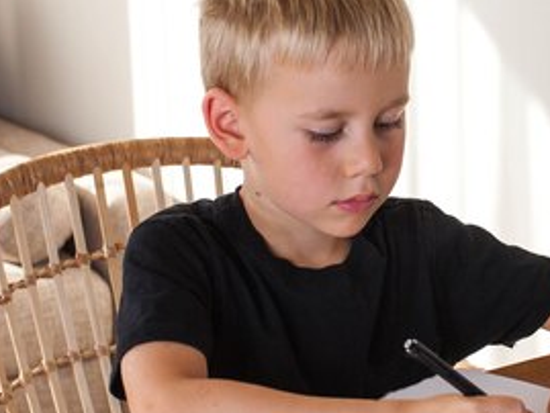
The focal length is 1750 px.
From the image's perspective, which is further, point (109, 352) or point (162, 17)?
point (162, 17)

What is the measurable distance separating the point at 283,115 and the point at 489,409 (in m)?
0.33

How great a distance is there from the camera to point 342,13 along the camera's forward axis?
142 cm

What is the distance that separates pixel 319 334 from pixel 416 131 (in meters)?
0.92

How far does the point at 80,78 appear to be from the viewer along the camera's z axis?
3.33 metres

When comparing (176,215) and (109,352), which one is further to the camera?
(109,352)

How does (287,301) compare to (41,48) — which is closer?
(287,301)

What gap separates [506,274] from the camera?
158cm

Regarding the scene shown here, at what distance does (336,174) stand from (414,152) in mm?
1011

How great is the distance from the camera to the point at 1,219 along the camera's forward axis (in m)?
2.81

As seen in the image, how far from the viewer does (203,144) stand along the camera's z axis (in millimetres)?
1835

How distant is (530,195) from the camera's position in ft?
7.07

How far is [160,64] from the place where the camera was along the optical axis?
9.80ft

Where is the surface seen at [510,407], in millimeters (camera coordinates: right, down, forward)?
(166, 142, 1225)

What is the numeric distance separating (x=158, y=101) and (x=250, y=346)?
1555mm

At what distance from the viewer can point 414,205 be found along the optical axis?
1.62m

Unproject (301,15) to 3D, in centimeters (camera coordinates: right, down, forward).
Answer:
(2, -15, 142)

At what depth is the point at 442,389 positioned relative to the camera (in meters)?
1.43

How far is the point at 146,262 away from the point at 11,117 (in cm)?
230

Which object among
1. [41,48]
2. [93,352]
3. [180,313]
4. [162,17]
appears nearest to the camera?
[180,313]

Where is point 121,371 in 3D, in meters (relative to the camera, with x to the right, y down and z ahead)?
(-0.12, 0.13, 1.38)

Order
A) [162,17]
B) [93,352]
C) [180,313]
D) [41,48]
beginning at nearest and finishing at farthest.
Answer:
1. [180,313]
2. [93,352]
3. [162,17]
4. [41,48]

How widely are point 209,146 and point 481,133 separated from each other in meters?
0.52
